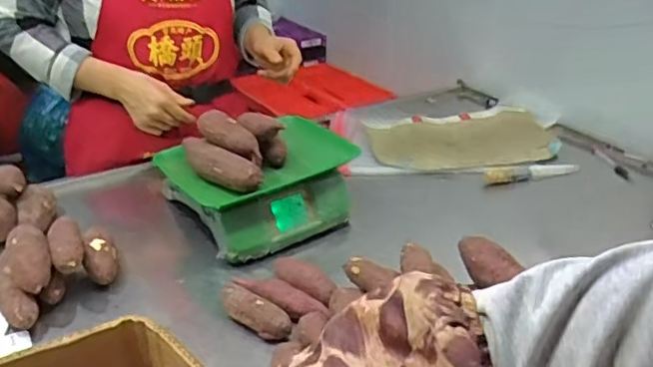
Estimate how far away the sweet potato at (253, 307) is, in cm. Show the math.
Opposite edges: (222, 290), (289, 334)
True size ≈ 10.7 cm
Apparent size = √((289 - 222)² + (334 - 290)²) = 80 px
Focal length ≈ 590 px
Depth = focal length · true size / apparent size = 590 · 10.7 / 80 = 78.9 cm
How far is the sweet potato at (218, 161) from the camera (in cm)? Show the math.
Opposite edges: (182, 144), (261, 182)
True size ≈ 13.7 cm
Apparent size = √((261 - 182)² + (182 - 144)²) = 88 px
Depth = focal length · true size / apparent size = 590 · 13.7 / 88 = 91.9 cm
